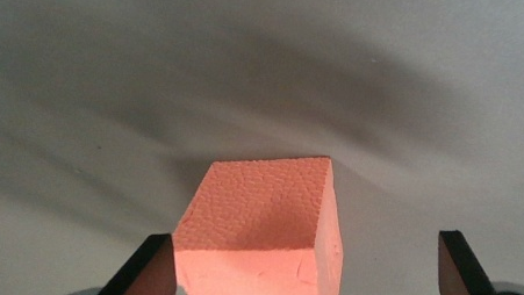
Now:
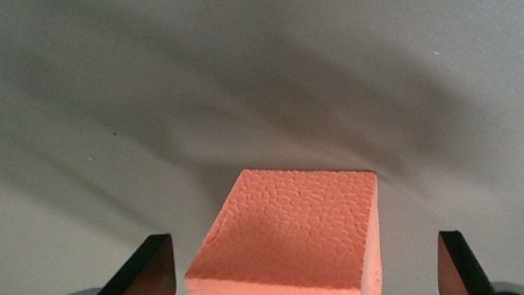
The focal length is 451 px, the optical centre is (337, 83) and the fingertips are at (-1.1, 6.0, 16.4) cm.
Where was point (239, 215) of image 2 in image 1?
[210, 199]
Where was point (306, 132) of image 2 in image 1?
[268, 126]
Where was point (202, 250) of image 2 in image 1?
[178, 229]
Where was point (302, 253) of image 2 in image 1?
[265, 225]
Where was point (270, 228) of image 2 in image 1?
[237, 207]
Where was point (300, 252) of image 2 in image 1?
[263, 224]
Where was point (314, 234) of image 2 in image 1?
[275, 209]
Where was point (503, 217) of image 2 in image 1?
[467, 193]
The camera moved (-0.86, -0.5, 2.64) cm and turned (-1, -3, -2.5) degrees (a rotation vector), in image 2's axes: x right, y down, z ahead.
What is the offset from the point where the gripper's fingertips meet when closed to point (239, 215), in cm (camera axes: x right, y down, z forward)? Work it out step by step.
Match in image 1: (210, 199)
Lens distortion: small
Without the rotation = (210, 199) rotated by (1, 3, 2.5) degrees = (231, 184)
Parallax in y = 184 - 215 = -31 px
Pixels from centre = 184 - 83 = 101 px
Depth = (focal length * move down - pixels from centre * move ahead) / parallax = (451 * (-0.5) - 101 * 2.64) / (-31) = (-225.5 - 266.64) / (-31) = -492.14 / (-31) = 15.9 cm
Right of the camera = (x - centre x) * depth / focal length = (239 - 337) * 15.9 / 451 = -3.5 cm
Down from the camera = (y - centre y) * depth / focal length = (215 - 83) * 15.9 / 451 = 4.7 cm
Offset = (right, down, depth) - fingertips = (-3.5, 4.7, 15.9) - (-1.1, 6.0, 16.4) = (-2.4, -1.3, -0.5) cm
Between the fingers? maybe
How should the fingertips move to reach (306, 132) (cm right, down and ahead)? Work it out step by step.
Match in image 1: (268, 126)
Lens distortion: small
Without the rotation = (268, 126) rotated by (1, 3, 2.5) degrees = (290, 115)
Parallax in y = 115 - 132 = -17 px
Pixels from centre = 115 - 83 = 32 px
Depth = (focal length * move down - pixels from centre * move ahead) / parallax = (451 * (-0.5) - 32 * 2.64) / (-17) = (-225.5 - 84.48) / (-17) = -309.98 / (-17) = 18.2 cm
Right of the camera = (x - centre x) * depth / focal length = (306 - 337) * 18.2 / 451 = -1.3 cm
Down from the camera = (y - centre y) * depth / focal length = (132 - 83) * 18.2 / 451 = 2.0 cm
Offset = (right, down, depth) - fingertips = (-1.3, 2.0, 18.2) - (-1.1, 6.0, 16.4) = (-0.2, -4.0, 1.8) cm
Between the fingers? no
